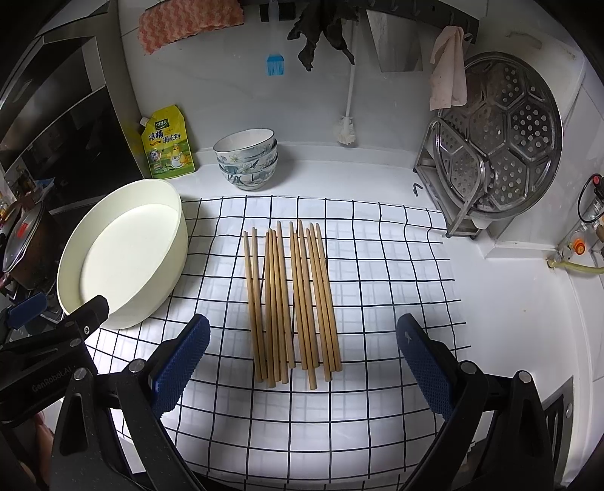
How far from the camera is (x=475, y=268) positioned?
34.4cm

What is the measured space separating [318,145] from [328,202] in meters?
0.184

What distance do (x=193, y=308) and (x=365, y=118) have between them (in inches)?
19.18

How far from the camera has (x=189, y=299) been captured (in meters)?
0.311

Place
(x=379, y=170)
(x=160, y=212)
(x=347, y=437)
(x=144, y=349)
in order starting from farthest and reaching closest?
(x=379, y=170)
(x=160, y=212)
(x=144, y=349)
(x=347, y=437)

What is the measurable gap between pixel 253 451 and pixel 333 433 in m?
0.099

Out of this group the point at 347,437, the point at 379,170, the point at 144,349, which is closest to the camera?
the point at 347,437

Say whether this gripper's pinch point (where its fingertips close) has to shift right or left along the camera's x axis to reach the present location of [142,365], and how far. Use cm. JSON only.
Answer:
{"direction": "left", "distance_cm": 5.9}

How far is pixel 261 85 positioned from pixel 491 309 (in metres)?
0.601

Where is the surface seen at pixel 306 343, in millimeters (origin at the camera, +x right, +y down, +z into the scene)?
(4, 108, 280)

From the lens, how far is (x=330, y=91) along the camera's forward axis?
1.229ft

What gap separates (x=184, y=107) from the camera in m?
0.382

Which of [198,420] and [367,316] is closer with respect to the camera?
[198,420]

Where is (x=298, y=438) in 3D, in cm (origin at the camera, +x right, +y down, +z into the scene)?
(-0.6, 21.2, 21.1)

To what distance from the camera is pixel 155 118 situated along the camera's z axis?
38.4cm

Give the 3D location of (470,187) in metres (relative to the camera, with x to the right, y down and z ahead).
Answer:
(0.294, -0.123, 0.317)

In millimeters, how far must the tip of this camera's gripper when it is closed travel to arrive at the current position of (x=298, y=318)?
174

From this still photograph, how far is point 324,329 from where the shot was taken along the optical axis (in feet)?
0.952

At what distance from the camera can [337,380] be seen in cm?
25.5

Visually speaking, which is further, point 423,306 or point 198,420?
point 423,306

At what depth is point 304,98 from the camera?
1.280ft

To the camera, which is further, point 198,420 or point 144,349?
point 144,349

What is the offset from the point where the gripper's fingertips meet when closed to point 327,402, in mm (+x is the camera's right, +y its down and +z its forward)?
(27, 137, 110)

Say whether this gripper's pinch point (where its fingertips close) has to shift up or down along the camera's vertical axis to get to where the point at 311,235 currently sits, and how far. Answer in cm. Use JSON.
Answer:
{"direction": "up", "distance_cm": 7.2}

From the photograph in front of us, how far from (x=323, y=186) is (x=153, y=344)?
1.367ft

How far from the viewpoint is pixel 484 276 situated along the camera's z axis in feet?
1.098

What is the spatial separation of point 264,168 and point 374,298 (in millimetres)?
288
